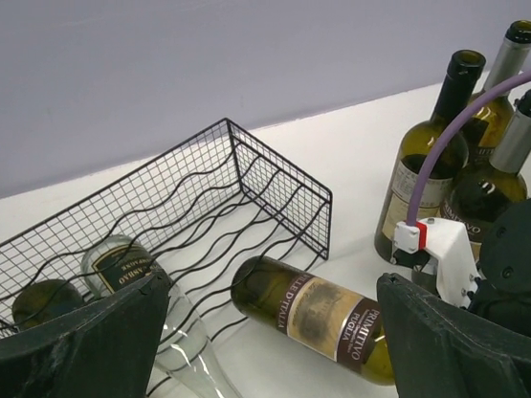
- What is the lateral distance, with direction, from the gripper tips to the green bottle located at (37,302), in inches? Digits only. Count right as positive.
= -11.3
- With 2.4 inches more along my pointing direction, would I still be short of the green bottle located at (37,302)? (Y/N)
= Y
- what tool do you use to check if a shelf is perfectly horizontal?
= a spirit level
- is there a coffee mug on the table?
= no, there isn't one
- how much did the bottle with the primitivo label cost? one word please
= unknown
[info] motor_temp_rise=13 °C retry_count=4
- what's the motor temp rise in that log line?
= 13 °C
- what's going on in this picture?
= a robot gripper is over a white table with a black wire rack, a few bottles lying in or by it, and a group of dark wine bottles standing off to the right.
